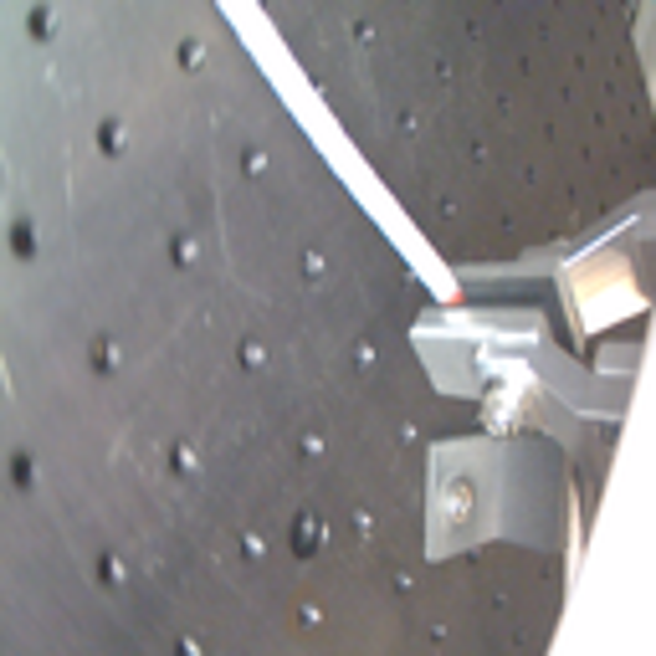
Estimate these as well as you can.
Answer this for the image: the spot at pixel (222, 110) closer to the camera than the spot at pixel (509, 458)? True or false?
=> true
Estimate how far from the lens the spot at pixel (94, 166) is.
=> 4 inches
Estimate how far from the lens the spot at pixel (120, 330) is.
=> 4 inches
Okay, the spot at pixel (330, 417) versus the spot at pixel (443, 192): which one's closer to the camera?
=> the spot at pixel (330, 417)
For this image, determine the depth of the spot at pixel (561, 284).
=> 5 inches
Not the pixel distance, the real one: how far is the spot at pixel (509, 458) from the spot at pixel (330, 417)?
=> 3 inches
